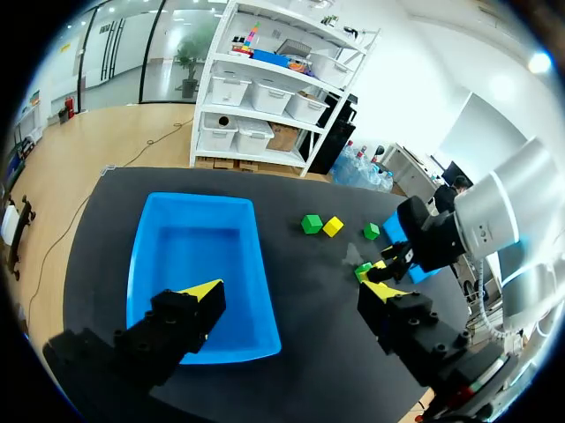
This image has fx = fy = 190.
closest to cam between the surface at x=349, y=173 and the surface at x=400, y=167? The surface at x=349, y=173
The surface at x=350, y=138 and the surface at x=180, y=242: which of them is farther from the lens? The surface at x=350, y=138
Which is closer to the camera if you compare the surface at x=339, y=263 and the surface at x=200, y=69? The surface at x=339, y=263
